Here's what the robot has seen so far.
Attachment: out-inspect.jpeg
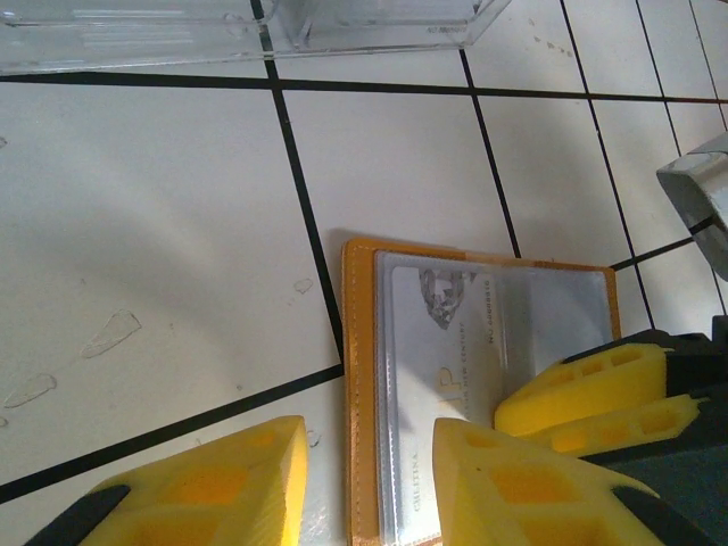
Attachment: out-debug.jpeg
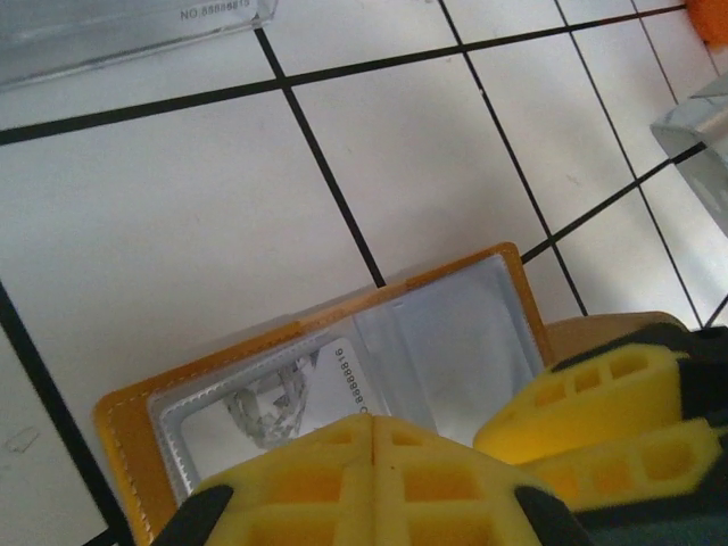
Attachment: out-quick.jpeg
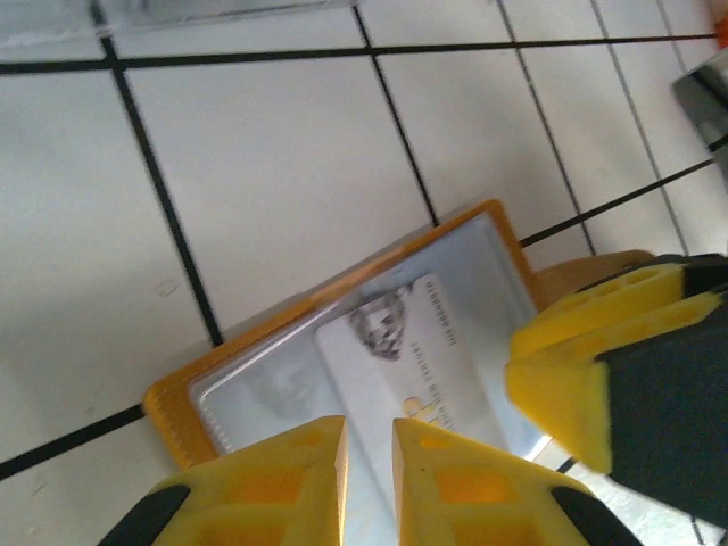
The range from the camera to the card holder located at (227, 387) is 12.8 cm.
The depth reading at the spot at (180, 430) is 12.1 cm.
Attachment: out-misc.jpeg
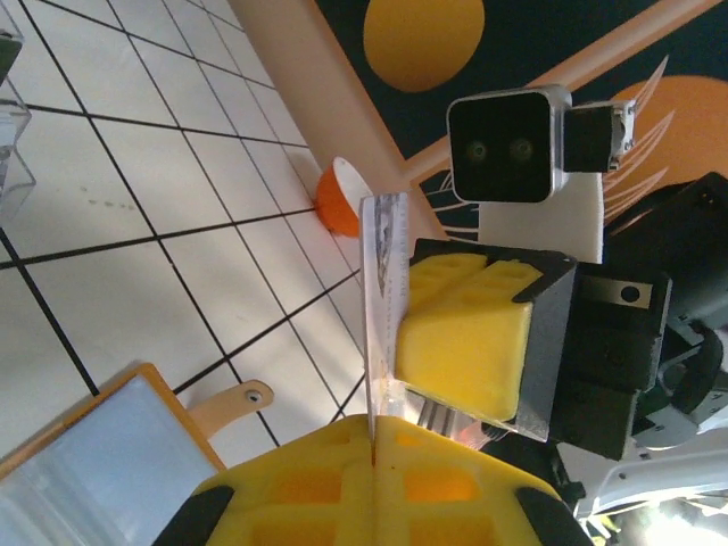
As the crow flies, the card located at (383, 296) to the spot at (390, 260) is 0.9 cm.
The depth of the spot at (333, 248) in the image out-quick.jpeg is 16.1 cm.
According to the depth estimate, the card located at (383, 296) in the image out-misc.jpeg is 10.6 cm from the camera.
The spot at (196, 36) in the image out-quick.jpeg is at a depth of 15.0 cm.
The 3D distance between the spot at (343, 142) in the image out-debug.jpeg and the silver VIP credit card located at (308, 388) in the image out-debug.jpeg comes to 8.8 cm.
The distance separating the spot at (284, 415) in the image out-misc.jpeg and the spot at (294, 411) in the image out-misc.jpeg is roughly 1.4 cm.
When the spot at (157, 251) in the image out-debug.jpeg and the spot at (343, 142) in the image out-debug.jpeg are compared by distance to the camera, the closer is the spot at (157, 251) in the image out-debug.jpeg.
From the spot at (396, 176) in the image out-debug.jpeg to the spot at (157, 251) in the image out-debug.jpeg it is 9.1 cm.
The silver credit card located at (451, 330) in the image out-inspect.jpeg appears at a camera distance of 16.8 cm.
